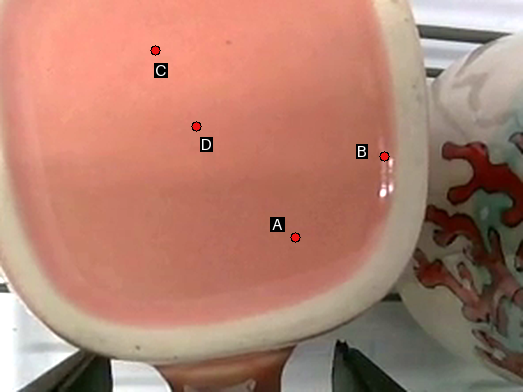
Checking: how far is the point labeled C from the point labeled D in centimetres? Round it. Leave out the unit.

1

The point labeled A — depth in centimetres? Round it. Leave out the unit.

9

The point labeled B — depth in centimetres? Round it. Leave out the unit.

9

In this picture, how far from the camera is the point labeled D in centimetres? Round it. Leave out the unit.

9

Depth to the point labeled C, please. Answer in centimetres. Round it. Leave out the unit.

9

